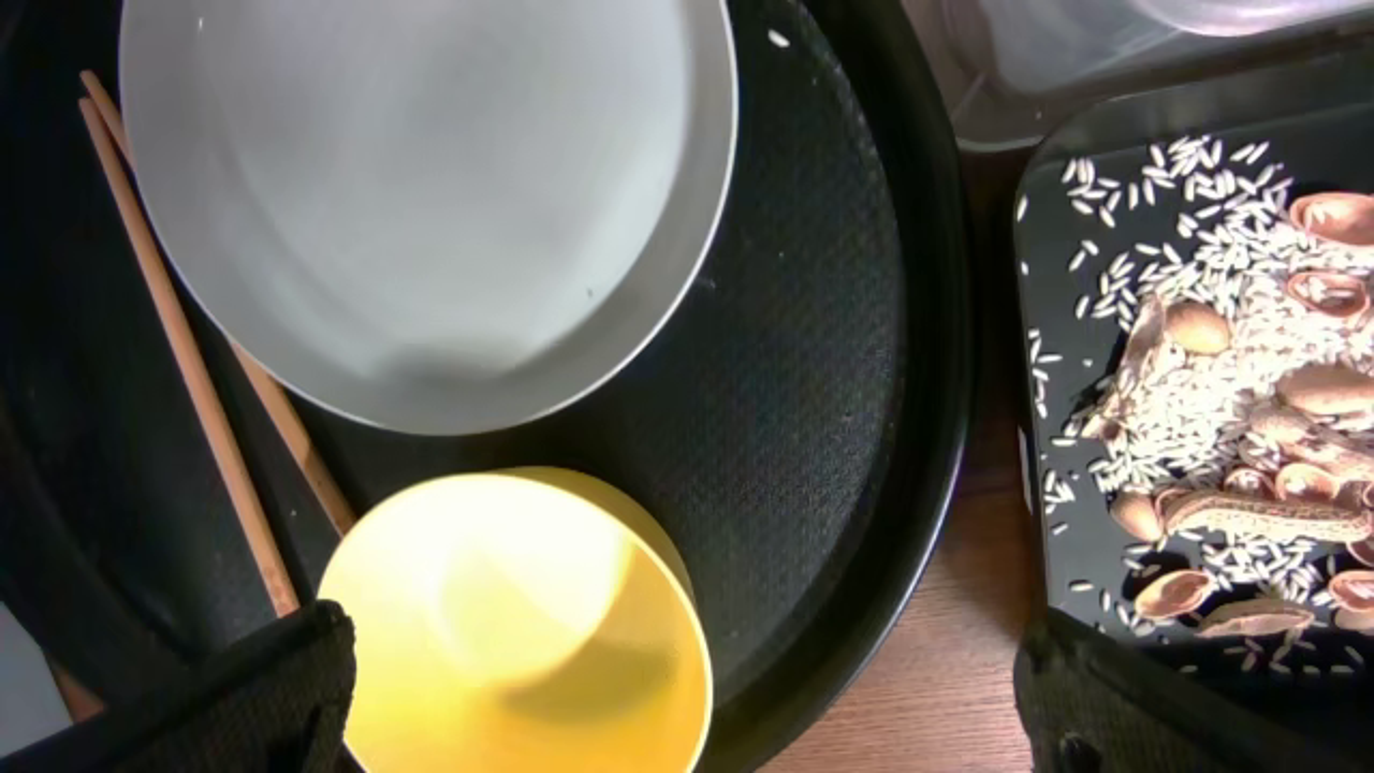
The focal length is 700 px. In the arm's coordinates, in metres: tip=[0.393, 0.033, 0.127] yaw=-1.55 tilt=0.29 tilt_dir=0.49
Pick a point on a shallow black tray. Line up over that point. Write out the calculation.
Shallow black tray: pixel (776, 428)
Where the gripper would land: (739, 426)
Error right in the picture ≈ 0.011 m
Error up in the picture ≈ 0.000 m
Picture right, in the arm's axes = (cos(yaw), sin(yaw)) = (cos(-1.55), sin(-1.55)) = (0.021, -1.000)
Picture up, in the arm's axes = (-sin(yaw), cos(yaw)) = (1.000, 0.021)
Move = error right × picture right + error up × picture up = 0.011 × (0.021, -1.000) + 0.000 × (1.000, 0.021) = (0.000, -0.011) m
New position = tip + move = (0.393, 0.033) + (0.000, -0.011) = (0.393, 0.022) m
Distance to move = √(0.000² + (-0.011)²) = 0.011 m
Lined up to begin with (within 0.02 m)? 0.011 < 0.02, so yes
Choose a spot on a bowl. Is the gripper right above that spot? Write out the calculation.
Bowl: pixel (507, 587)
Where the gripper would land: (739, 426)
Error right in the picture ≈ -0.079 m
Error up in the picture ≈ -0.058 m
Picture right, in the arm's axes = (cos(yaw), sin(yaw)) = (cos(-1.55), sin(-1.55)) = (0.021, -1.000)
Picture up, in the arm's axes = (-sin(yaw), cos(yaw)) = (1.000, 0.021)
Move = error right × picture right + error up × picture up = -0.079 × (0.021, -1.000) + (-0.058) × (1.000, 0.021) = (-0.060, 0.078) m
New position = tip + move = (0.393, 0.033) + (-0.060, 0.078) = (0.333, 0.111) m
Distance to move = √((-0.060)² + 0.078²) = 0.098 m
Lined up (within 0.02 m)? 0.098 ≥ 0.02, so no
